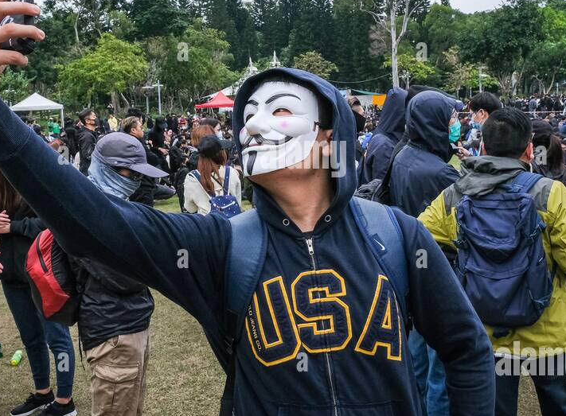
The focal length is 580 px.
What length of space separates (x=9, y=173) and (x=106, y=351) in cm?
212

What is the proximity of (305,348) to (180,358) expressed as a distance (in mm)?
4485

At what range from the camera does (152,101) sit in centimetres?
5131

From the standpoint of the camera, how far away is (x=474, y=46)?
109 ft

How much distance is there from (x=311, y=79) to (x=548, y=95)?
4817cm

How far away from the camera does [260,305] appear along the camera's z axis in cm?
161

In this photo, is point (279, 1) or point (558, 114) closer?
point (558, 114)

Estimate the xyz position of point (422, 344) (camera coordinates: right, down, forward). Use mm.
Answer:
(922, 896, 3832)

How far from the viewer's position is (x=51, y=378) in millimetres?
5201

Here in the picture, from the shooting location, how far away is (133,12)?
5120cm

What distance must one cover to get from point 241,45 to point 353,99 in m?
68.0

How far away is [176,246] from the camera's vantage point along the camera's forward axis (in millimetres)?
1580

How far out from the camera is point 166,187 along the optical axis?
1298 cm

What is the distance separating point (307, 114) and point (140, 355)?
207cm

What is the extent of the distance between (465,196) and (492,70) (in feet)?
113

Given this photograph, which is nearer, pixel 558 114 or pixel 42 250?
pixel 42 250

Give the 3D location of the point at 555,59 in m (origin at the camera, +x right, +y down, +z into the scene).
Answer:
(24.11, -13.18, 50.32)

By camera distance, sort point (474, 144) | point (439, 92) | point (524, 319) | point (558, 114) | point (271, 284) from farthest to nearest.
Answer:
point (558, 114) → point (474, 144) → point (439, 92) → point (524, 319) → point (271, 284)

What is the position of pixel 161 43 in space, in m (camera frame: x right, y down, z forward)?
(-9.47, -12.89, 45.49)

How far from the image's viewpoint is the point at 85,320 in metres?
3.25

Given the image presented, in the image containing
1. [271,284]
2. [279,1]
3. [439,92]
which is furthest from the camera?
[279,1]

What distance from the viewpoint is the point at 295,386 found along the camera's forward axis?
5.22ft

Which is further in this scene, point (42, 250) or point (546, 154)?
point (546, 154)
